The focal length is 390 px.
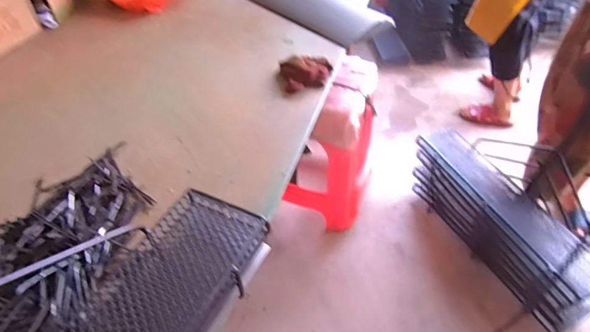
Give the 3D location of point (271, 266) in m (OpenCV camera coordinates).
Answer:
(-0.072, 0.311, 1.220)

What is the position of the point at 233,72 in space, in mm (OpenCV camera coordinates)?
(-160, -243, 1022)

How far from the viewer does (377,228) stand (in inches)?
52.20

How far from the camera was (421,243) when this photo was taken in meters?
1.264

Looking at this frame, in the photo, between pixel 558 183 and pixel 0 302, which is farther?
pixel 558 183

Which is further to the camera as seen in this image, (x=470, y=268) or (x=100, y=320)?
(x=470, y=268)

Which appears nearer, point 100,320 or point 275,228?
point 100,320

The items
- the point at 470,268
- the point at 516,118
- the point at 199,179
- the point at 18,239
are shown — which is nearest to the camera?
the point at 18,239

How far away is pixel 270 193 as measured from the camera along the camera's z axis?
72.4cm

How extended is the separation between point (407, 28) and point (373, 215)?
1027mm

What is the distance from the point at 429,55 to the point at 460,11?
235mm

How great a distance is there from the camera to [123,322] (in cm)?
47.7

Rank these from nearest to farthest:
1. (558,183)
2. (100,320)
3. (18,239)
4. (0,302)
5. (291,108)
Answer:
(100,320) → (0,302) → (18,239) → (291,108) → (558,183)

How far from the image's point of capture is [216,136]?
84.3cm

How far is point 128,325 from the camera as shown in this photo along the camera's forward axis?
47.6cm

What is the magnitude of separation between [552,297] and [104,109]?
1135 millimetres

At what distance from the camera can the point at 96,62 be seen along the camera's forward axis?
41.77 inches

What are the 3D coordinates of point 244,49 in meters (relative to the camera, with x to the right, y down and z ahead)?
(-0.140, -0.325, 1.102)

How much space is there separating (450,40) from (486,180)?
92.9 cm

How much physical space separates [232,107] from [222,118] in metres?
0.041

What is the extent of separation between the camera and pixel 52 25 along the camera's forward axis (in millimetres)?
1184

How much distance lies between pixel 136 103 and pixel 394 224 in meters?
0.882

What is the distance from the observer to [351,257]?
1276 millimetres
